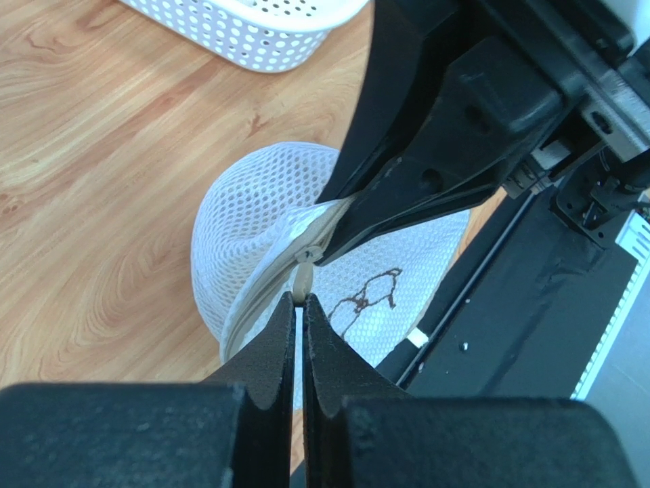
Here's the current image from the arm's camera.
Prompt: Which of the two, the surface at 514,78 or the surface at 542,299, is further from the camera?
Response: The surface at 542,299

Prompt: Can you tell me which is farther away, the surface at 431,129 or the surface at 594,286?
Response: The surface at 594,286

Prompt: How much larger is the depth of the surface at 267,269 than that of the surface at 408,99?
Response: 4.0 centimetres

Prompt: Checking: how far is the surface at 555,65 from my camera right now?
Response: 9.3 centimetres

